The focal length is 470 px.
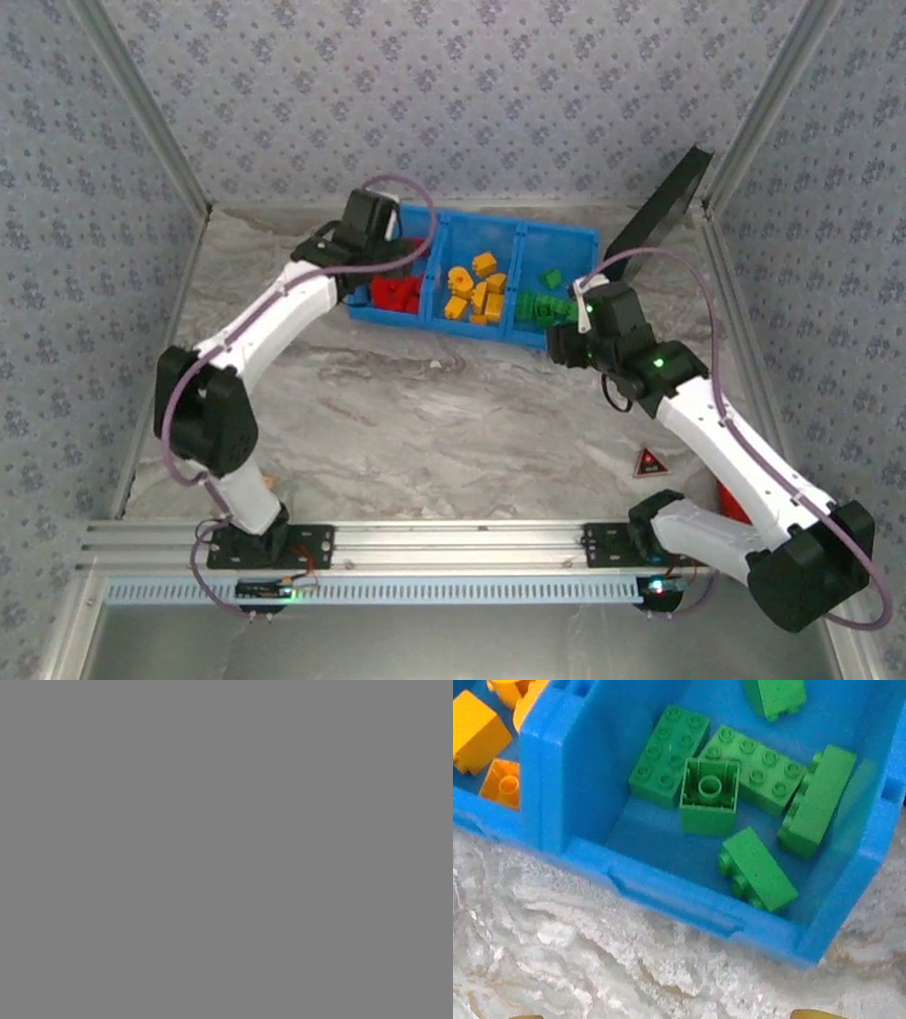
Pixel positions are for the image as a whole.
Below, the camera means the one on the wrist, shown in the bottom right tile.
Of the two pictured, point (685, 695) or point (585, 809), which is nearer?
point (585, 809)

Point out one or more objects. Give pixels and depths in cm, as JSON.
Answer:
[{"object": "blue bin", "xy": [674, 885], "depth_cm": 23.9}]

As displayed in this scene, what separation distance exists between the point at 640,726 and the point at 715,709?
0.238ft

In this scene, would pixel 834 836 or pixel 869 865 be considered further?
pixel 834 836

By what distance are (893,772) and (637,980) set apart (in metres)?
0.176

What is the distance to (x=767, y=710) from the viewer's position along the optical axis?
0.320 metres

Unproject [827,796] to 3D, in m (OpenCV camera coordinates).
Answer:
(0.087, -0.031, 0.276)

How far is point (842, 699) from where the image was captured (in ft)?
1.099

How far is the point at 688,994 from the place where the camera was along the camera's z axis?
0.271 metres

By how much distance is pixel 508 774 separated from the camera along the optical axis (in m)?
0.308

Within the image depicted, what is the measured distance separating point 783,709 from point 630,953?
19.2 cm

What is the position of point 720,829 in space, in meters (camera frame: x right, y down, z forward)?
(0.025, -0.012, 0.289)

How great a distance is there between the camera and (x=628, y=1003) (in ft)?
0.886

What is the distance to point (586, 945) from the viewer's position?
0.283 m

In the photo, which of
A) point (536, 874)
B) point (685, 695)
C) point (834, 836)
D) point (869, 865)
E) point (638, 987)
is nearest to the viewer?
point (869, 865)

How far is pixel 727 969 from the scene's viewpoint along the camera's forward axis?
0.275 meters

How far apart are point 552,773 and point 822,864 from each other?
0.145m

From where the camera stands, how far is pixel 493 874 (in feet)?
0.988
